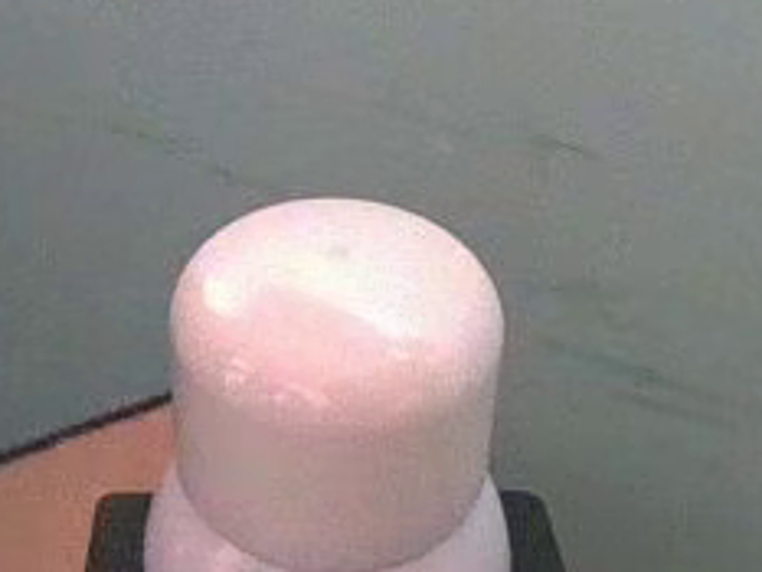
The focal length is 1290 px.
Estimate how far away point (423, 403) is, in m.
0.119
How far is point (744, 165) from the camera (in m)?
0.336
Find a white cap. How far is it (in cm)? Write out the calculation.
Position in the image: (338, 328)
Endpoints: (336, 201), (336, 570)
Span in the image = 570 - 201 = 369 px
Physical span: about 3.7 cm
Depth = focal length * physical span / span in the image = 1290 * 3.7 / 369 = 12.9 cm
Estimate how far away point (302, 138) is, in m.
0.428
